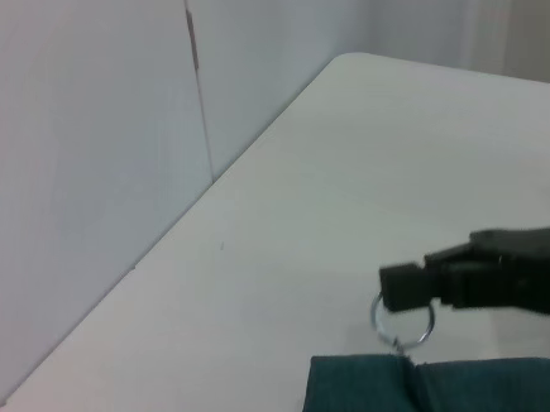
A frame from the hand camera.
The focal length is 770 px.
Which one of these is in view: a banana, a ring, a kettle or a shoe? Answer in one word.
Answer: ring
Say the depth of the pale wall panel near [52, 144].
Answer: roughly 44.8 centimetres
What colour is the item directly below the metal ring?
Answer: dark teal green
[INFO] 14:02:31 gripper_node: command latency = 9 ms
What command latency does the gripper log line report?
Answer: 9 ms
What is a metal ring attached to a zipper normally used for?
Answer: pulling the zipper open or closed
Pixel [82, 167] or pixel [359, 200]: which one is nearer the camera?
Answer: pixel [82, 167]
